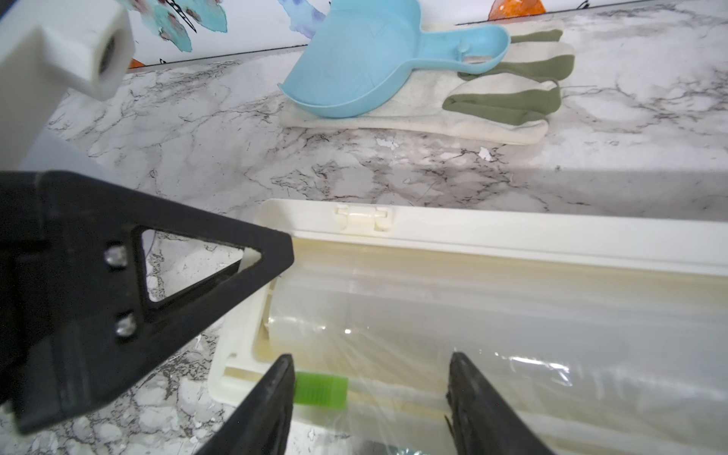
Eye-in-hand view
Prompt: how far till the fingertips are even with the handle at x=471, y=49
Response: approx. 174 mm

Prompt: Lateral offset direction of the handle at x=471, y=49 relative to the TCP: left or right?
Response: right

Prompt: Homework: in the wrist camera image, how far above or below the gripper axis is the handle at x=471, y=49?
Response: up: 114 mm

